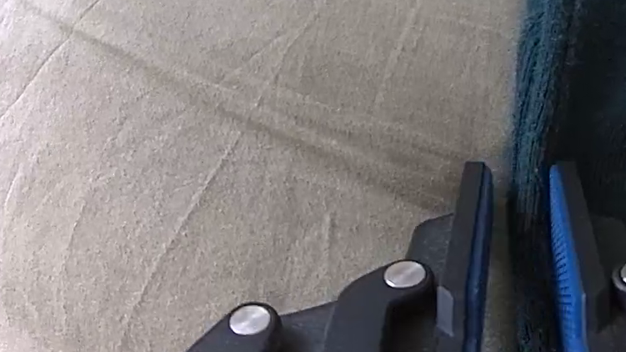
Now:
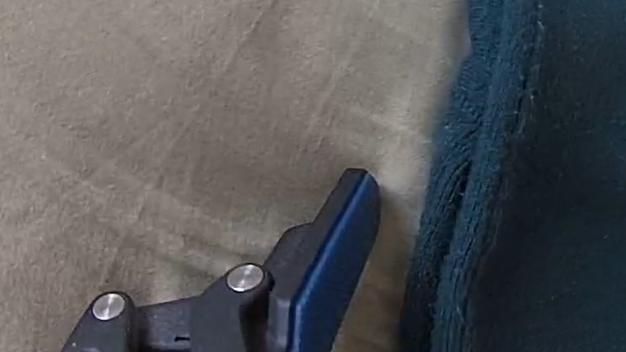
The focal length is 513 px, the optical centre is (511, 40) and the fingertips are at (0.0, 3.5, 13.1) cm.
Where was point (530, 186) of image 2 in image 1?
[606, 55]
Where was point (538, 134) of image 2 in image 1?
[605, 13]
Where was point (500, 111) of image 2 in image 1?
out of view
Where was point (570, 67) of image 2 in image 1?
out of view
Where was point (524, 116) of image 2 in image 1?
out of view
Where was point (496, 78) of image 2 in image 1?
out of view
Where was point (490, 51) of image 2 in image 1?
out of view
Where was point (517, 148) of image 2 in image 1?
[579, 19]
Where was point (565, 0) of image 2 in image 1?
out of view
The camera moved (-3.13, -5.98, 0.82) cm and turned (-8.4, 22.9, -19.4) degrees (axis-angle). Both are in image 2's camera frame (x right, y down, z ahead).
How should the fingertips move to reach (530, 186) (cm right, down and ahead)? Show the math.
Same point in image 1: (606, 55)
Lens distortion: small
Without the rotation = (606, 55) rotated by (8.4, -22.9, 19.4) degrees = (404, -24)
Shift in y = -24 - 186 = -210 px
Pixels from centre = -24 - 40 = -64 px
Depth = (focal length * move down - pixels from centre * move ahead) / shift = (513 * (-5.98) - (-64) * 0.82) / (-210) = (-3067.74 - (-52.48)) / (-210) = -3015.26 / (-210) = 14.4 cm
Right of the camera = (x - centre x) * depth / focal length = (530 - 511) * 14.4 / 513 = 0.5 cm
Down from the camera = (y - centre y) * depth / focal length = (186 - 40) * 14.4 / 513 = 4.1 cm
From the fingertips = (right, down, depth) - fingertips = (0.5, 4.1, 14.4) - (0.0, 3.5, 13.1) = (0.5, 0.6, 1.3) cm
Between the fingers? maybe
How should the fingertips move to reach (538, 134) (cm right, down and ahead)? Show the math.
Same point in image 1: (605, 13)
Lens distortion: small
Without the rotation = (605, 13) rotated by (8.4, -22.9, 19.4) degrees = (418, -65)
Shift in y = -65 - 134 = -199 px
Pixels from centre = -65 - 40 = -105 px
Depth = (focal length * move down - pixels from centre * move ahead) / shift = (513 * (-5.98) - (-105) * 0.82) / (-199) = (-3067.74 - (-86.1)) / (-199) = -2981.64 / (-199) = 15.0 cm
Right of the camera = (x - centre x) * depth / focal length = (538 - 511) * 15.0 / 513 = 0.8 cm
Down from the camera = (y - centre y) * depth / focal length = (134 - 40) * 15.0 / 513 = 2.7 cm
From the fingertips = (right, down, depth) - fingertips = (0.8, 2.7, 15.0) - (0.0, 3.5, 13.1) = (0.8, -0.8, 1.9) cm
Between the fingers? no
